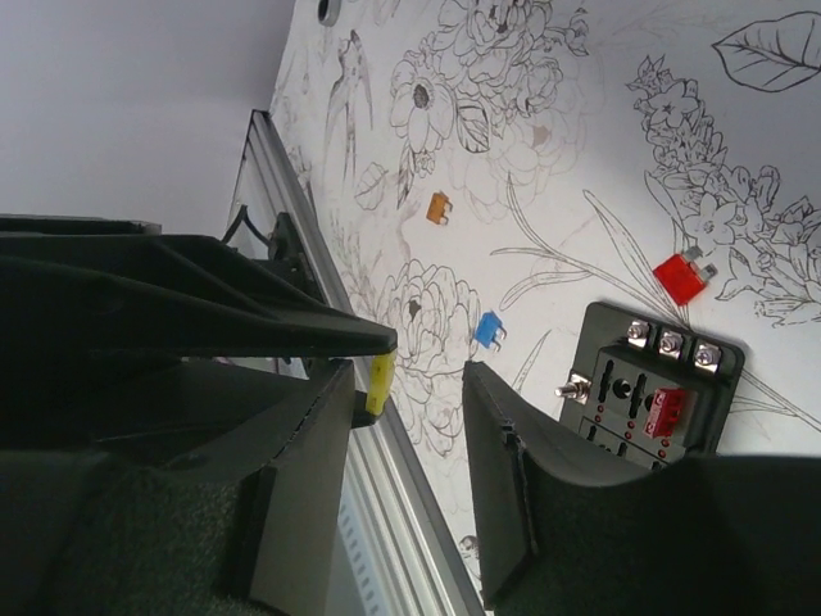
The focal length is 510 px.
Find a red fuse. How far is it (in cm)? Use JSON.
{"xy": [680, 275], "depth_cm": 20.3}
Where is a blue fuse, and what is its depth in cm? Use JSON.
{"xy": [489, 334], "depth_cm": 30.1}
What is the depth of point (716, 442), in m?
0.192
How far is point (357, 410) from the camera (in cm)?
15.6
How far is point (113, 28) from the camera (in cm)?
57.2
